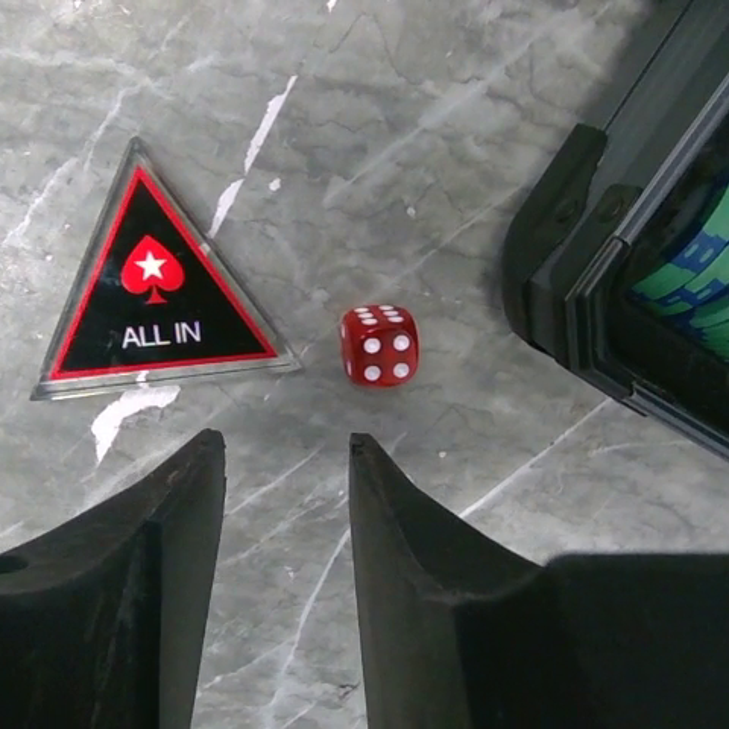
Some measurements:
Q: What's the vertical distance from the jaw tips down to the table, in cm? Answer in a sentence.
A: I'd estimate 3.9 cm.
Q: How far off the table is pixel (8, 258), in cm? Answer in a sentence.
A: Its height is 0.0 cm.
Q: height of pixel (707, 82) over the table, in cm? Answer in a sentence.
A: Its height is 4.5 cm.
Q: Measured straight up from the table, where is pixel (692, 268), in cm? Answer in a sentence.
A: It's 4.6 cm up.
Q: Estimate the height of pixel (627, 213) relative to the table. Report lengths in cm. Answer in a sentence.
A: Its height is 4.9 cm.
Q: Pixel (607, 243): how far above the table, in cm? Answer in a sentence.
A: Its height is 4.9 cm.
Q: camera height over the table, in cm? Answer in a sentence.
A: It's 16.9 cm up.
